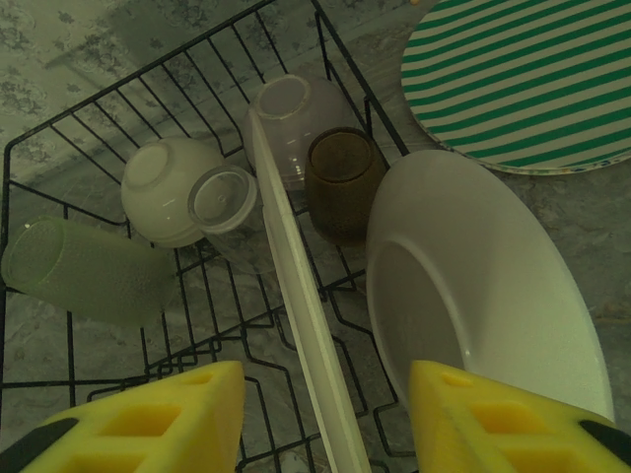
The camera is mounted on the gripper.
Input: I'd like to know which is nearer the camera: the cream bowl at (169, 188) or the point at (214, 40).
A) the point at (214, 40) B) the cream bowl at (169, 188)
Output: B) the cream bowl at (169, 188)
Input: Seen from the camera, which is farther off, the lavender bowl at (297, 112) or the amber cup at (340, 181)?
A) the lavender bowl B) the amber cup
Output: A) the lavender bowl
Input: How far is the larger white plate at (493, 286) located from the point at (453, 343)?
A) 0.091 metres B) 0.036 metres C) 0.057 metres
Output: B) 0.036 metres
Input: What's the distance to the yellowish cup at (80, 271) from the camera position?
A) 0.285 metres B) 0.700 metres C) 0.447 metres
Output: A) 0.285 metres
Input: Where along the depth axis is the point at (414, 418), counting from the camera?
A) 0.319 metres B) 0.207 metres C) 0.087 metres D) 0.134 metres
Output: C) 0.087 metres
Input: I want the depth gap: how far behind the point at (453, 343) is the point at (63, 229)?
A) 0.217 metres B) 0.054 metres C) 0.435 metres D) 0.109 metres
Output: D) 0.109 metres
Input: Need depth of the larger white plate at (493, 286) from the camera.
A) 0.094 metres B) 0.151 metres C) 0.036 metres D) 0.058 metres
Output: B) 0.151 metres
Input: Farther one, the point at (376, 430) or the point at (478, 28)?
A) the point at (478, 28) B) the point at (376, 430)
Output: A) the point at (478, 28)
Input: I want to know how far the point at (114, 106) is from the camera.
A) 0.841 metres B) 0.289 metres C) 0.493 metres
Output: C) 0.493 metres
